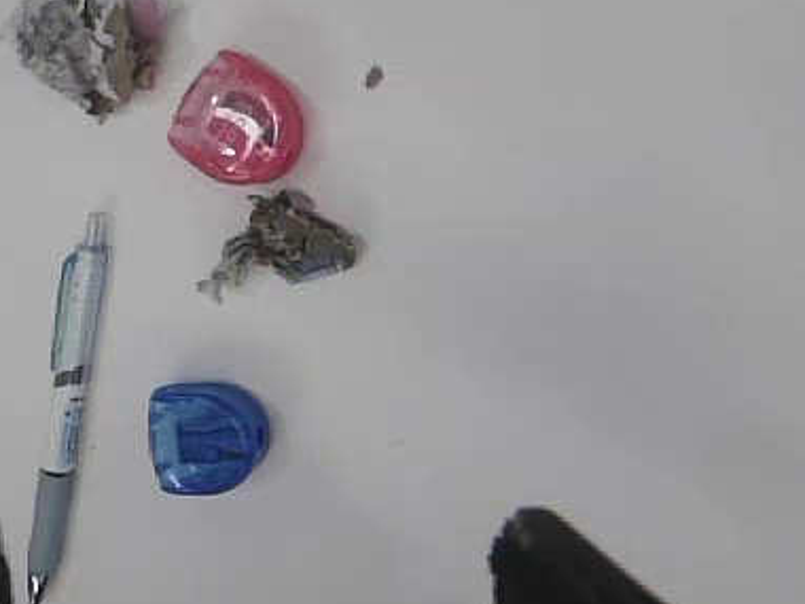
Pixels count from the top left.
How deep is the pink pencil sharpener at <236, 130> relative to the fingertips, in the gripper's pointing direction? Approx. 8.8 inches.
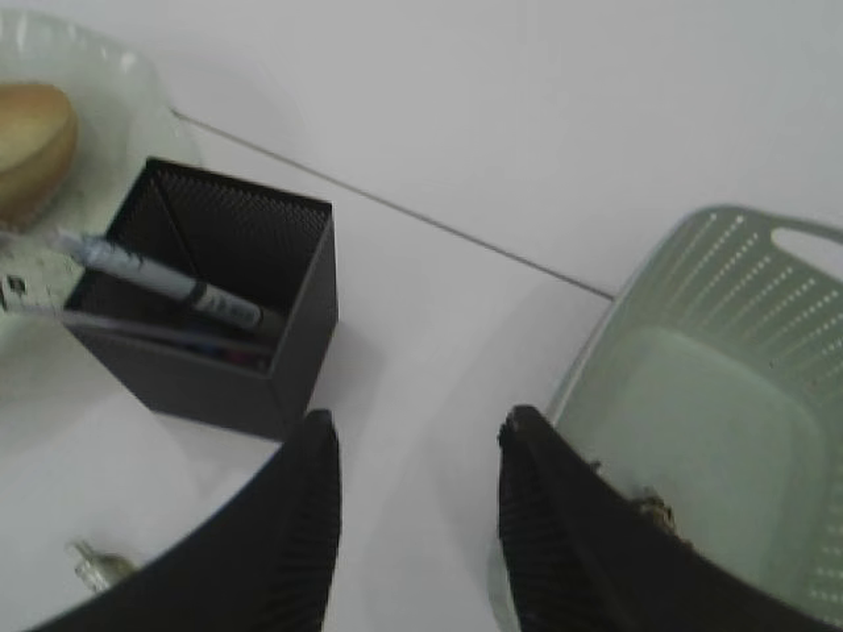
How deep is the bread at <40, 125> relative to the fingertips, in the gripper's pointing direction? Approx. 8.9 inches.
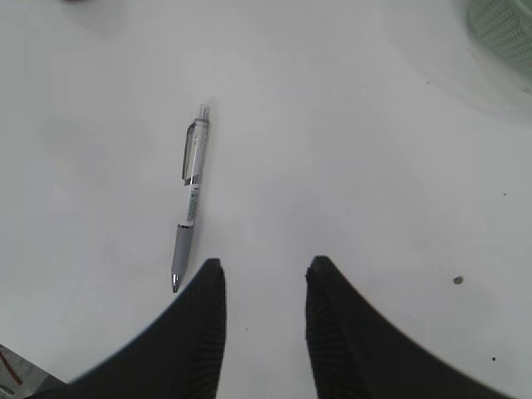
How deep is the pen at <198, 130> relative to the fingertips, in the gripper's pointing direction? Approx. 8.0 inches.
